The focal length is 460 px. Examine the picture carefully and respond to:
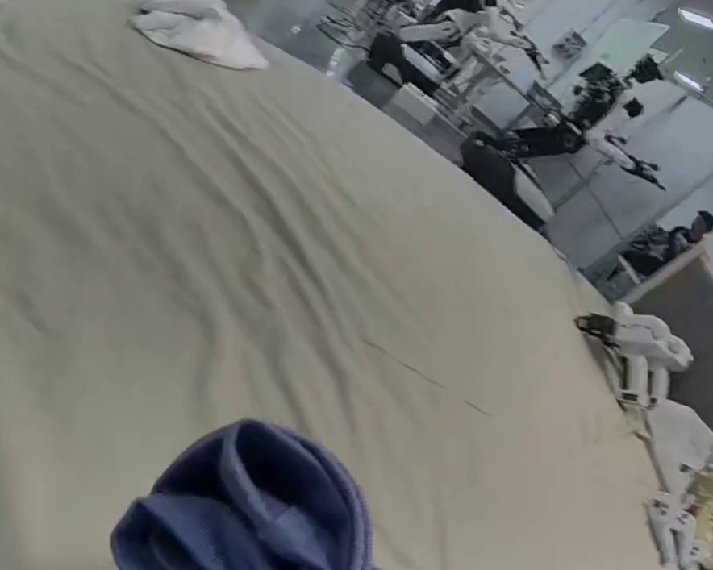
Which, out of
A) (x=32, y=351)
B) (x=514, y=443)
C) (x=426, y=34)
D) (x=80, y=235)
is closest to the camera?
(x=32, y=351)

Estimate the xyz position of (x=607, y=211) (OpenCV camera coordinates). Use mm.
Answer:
(1832, -632, 3102)

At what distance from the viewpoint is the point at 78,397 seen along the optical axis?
23.7 cm

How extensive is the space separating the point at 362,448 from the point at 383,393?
74 mm

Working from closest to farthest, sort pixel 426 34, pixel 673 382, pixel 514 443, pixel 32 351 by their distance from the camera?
1. pixel 32 351
2. pixel 514 443
3. pixel 673 382
4. pixel 426 34

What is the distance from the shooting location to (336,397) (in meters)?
0.383

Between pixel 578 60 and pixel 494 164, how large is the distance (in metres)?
3.614

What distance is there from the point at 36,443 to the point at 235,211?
0.305m

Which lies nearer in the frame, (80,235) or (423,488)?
(80,235)

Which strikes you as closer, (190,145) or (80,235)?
(80,235)

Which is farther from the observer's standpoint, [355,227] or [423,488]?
[355,227]

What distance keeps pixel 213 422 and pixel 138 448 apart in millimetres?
59

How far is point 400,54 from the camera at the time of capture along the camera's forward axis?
12.236ft

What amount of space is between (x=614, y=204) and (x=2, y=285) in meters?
3.606

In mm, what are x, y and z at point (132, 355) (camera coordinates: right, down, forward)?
(-151, 42, 282)

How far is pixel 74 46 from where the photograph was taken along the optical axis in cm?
49.5

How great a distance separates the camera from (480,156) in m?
2.763

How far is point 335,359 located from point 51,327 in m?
0.244

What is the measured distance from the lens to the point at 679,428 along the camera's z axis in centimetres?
93.4

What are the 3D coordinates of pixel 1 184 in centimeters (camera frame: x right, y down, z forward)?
(-27.6, -10.2, 29.5)

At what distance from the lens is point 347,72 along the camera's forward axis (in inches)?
135.19

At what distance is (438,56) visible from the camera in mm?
3909

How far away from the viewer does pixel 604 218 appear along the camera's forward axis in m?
3.088
